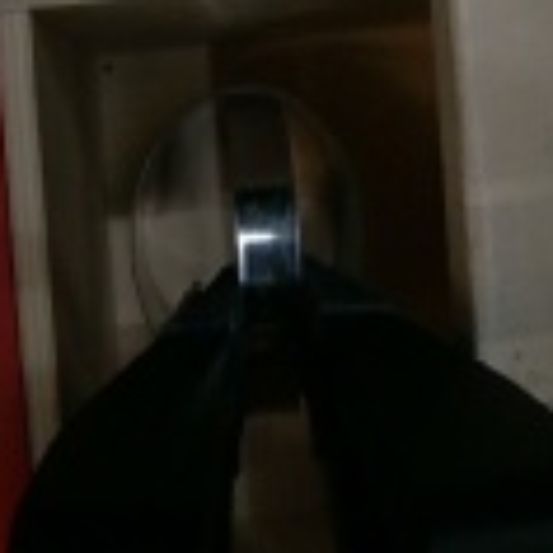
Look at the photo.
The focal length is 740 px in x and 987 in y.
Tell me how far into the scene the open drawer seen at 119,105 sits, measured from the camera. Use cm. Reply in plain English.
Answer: 19.2 centimetres or so.
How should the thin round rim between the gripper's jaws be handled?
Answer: Hold it by its band with a gentle, steady grip so that it doesn't bend or slip.
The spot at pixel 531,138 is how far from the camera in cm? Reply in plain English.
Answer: That's 11.1 centimetres.
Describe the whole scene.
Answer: Two dark gripper jaws reach up from the bottom of a dim, blurry view, with a shiny metal band between their tips and a thin circular outline around it. Behind them is a wooden box-like compartment with pale walls and a browner, shadowed area on the right. A strip of red shows at the left edge.
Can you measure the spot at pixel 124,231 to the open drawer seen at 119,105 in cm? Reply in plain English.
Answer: About 2.5 centimetres, straight-line.
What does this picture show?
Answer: It shows a black gripper at a thin, shiny, round metal object above a wooden box-like compartment in dim light.
